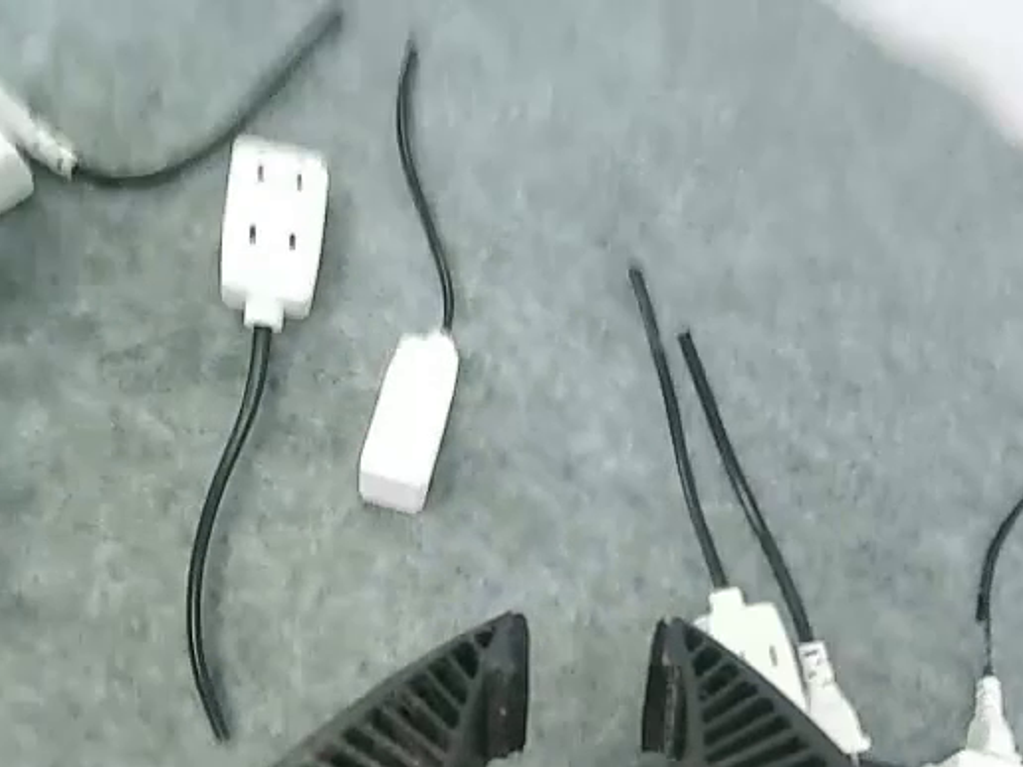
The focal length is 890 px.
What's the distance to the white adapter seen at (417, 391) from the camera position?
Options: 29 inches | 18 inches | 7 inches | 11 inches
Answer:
11 inches
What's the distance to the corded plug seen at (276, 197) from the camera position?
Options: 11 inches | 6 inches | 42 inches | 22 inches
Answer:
11 inches
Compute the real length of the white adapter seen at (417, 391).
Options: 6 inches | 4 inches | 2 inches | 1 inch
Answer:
2 inches
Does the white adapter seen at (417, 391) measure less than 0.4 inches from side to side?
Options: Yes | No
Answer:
No
